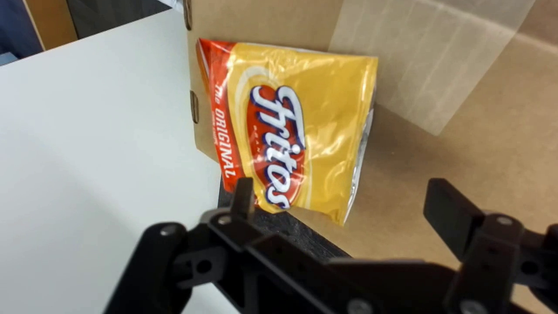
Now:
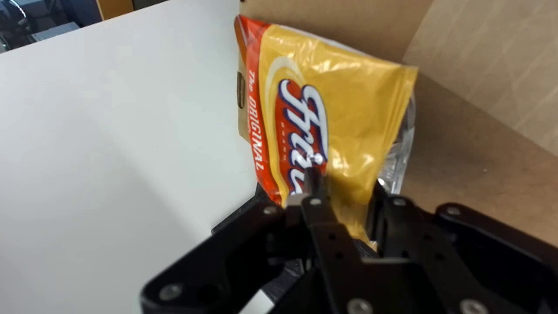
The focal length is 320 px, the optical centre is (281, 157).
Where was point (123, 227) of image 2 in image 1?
[83, 256]
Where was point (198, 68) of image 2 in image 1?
[149, 92]
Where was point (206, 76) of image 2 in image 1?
[158, 99]
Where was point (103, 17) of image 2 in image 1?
[43, 47]
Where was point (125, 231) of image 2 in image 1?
[86, 260]
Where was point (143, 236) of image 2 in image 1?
[105, 262]
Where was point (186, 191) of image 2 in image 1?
[147, 213]
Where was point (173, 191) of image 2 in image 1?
[133, 214]
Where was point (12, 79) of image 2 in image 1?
out of view
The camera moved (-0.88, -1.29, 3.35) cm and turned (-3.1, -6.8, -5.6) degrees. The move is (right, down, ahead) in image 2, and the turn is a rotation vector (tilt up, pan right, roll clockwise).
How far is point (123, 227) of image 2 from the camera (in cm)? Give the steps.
In image 1: (83, 256)
Lens distortion: small
Without the rotation = (83, 256) rotated by (3.1, 6.8, 5.6) degrees = (127, 215)
Disparity in y = 215 - 227 = -12 px
Pixels from centre = 215 - 157 = 58 px
Depth = (focal length * move down - pixels from centre * move ahead) / disparity = (320 * (-1.29) - 58 * 3.35) / (-12) = (-412.8 - 194.3) / (-12) = -607.1 / (-12) = 50.6 cm
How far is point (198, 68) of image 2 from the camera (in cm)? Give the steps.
In image 1: (149, 92)
Lens distortion: small
Without the rotation = (149, 92) rotated by (3.1, 6.8, 5.6) degrees = (198, 66)
Disparity in y = 66 - 68 = -2 px, too small to triangulate
Depth ~ 77.2 cm
